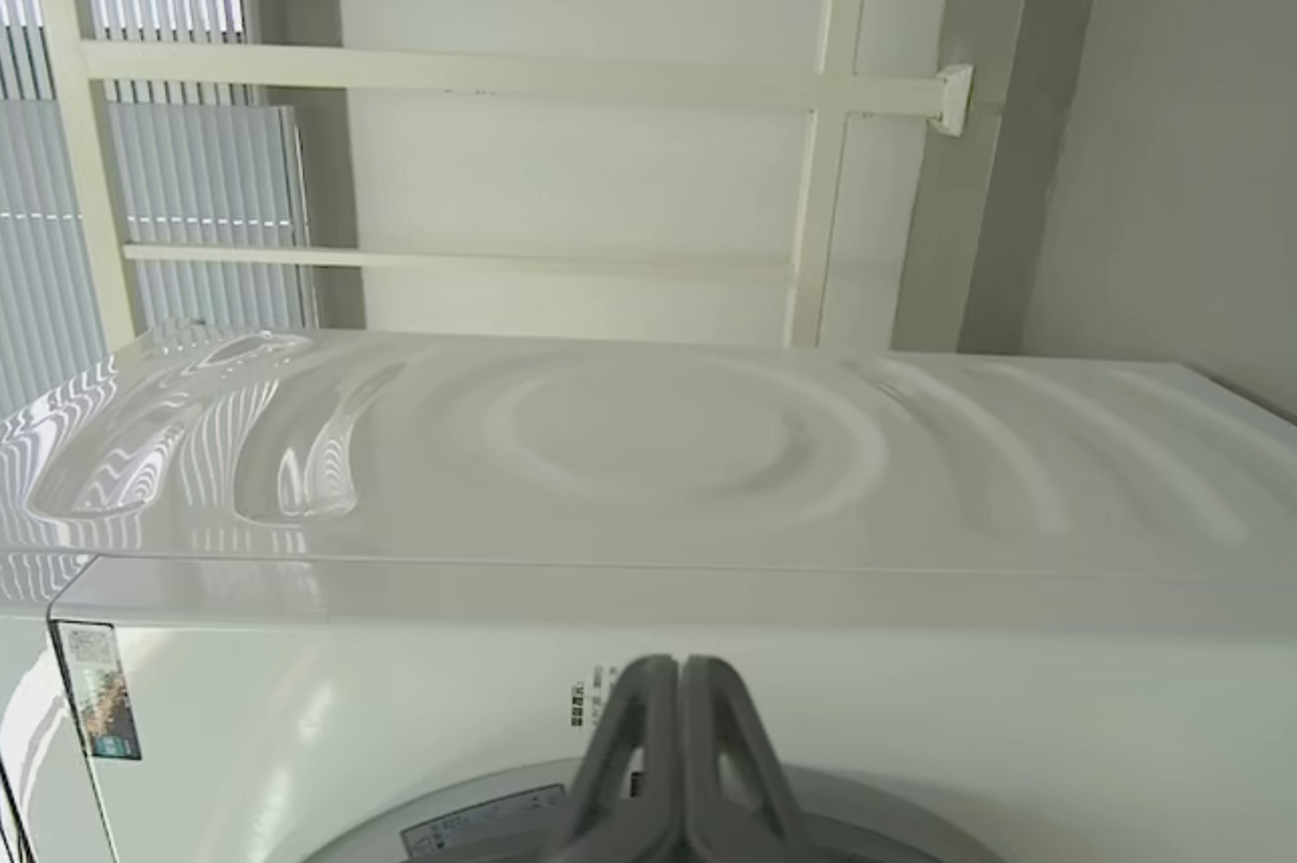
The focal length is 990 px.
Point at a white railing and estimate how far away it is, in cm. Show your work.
Location: (826, 93)
Endpoints: (54, 72), (967, 69)
Size in pixels = √((967 − 54)² + (72 − 69)²) = 913 px
Physical size ≈ 90.4 cm
Depth = focal length × physical size / size in pixels = 990 × 90.4 / 913 = 98.0 cm
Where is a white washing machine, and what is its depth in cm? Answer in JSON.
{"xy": [1185, 698], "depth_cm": 40.1}
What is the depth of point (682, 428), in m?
0.58
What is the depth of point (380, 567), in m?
0.42
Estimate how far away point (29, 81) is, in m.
1.05
